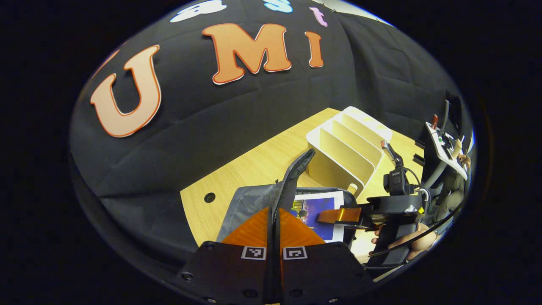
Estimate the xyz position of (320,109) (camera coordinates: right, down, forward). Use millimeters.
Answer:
(381, -398, 929)

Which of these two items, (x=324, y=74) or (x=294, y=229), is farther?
(x=324, y=74)

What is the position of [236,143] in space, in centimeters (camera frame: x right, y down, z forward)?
(-16.4, -6.5, 62.7)

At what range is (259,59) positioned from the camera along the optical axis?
0.427 metres

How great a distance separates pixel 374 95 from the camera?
88.4 centimetres

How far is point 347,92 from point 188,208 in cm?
152.5

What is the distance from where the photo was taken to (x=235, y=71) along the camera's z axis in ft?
1.345

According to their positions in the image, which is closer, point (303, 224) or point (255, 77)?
point (303, 224)

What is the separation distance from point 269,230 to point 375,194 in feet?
1.707

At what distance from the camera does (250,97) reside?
0.524 metres

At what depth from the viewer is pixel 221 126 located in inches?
20.79

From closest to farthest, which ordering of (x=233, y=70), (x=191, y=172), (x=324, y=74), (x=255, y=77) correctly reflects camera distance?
(x=233, y=70), (x=255, y=77), (x=191, y=172), (x=324, y=74)

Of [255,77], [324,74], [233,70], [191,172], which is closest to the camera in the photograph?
[233,70]

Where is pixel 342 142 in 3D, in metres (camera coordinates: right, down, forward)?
(0.249, -0.050, 0.417)

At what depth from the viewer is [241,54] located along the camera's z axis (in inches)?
14.71

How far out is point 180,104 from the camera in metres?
0.362

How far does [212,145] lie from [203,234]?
427 mm

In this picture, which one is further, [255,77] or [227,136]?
[227,136]

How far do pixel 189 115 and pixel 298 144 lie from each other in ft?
1.728

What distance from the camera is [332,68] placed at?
2.376ft

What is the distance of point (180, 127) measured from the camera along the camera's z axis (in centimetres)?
41.4

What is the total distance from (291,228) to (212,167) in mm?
606

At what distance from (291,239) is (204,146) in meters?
0.551
